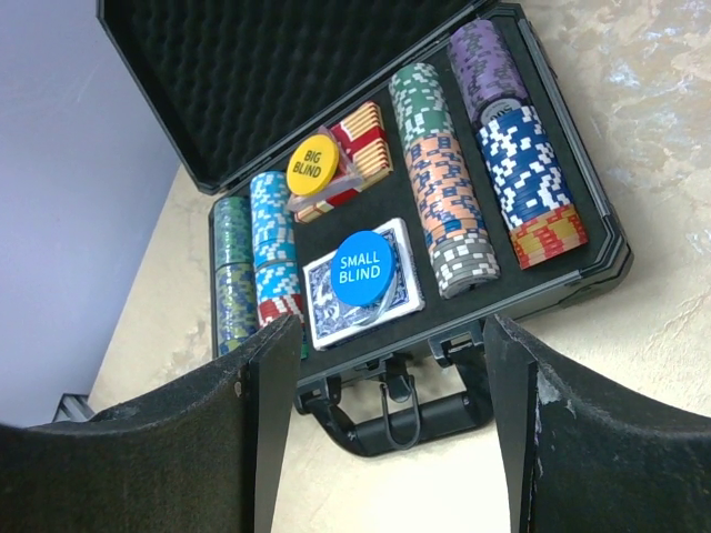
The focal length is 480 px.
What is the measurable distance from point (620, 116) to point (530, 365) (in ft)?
0.912

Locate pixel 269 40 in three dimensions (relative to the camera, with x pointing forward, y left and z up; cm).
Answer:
(43.4, 7.5, 19.9)

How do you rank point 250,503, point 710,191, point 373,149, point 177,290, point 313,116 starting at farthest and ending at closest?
1. point 177,290
2. point 313,116
3. point 373,149
4. point 710,191
5. point 250,503

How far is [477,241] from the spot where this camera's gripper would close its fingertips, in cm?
14.8

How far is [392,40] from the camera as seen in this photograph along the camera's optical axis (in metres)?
0.387

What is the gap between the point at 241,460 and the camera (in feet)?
0.308

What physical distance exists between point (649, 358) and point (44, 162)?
67.1cm

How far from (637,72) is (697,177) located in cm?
8.7

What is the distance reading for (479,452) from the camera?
0.307 m

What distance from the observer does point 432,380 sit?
1.115 feet

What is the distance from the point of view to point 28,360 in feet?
2.135

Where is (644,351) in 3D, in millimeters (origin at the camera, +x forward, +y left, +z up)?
(261, -166, -49)

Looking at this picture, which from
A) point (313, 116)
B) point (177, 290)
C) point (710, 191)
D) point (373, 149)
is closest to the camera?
point (710, 191)

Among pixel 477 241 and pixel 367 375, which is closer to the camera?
pixel 477 241

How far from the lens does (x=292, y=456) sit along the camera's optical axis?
16.05 inches

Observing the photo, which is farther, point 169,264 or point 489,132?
point 169,264

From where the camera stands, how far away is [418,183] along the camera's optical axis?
31.2 cm

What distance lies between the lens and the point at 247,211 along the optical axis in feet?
1.473

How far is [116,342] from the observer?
650 millimetres

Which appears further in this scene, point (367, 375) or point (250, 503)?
point (367, 375)

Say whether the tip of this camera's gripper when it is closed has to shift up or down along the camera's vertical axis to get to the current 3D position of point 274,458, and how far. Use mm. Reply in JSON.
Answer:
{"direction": "down", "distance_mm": 29}

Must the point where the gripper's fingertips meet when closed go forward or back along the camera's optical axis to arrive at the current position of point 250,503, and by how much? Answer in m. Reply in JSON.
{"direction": "back", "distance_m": 0.050}

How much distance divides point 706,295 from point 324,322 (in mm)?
236

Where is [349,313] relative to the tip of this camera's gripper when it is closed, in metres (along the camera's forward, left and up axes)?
(0.177, 0.015, -0.014)

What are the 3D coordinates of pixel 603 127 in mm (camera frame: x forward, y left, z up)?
(311, -167, 94)

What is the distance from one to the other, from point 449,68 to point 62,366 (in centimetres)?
63.4

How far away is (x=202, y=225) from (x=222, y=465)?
53.7 cm
